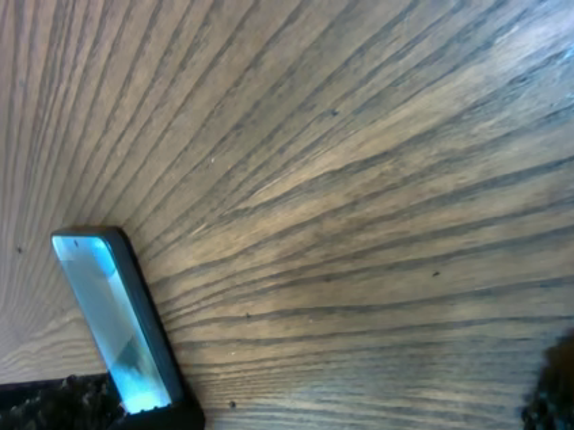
left or right from the gripper to the phone located at (92, 248):
left
forward reach from fingertips to the phone located at (92, 248):
11.0 cm
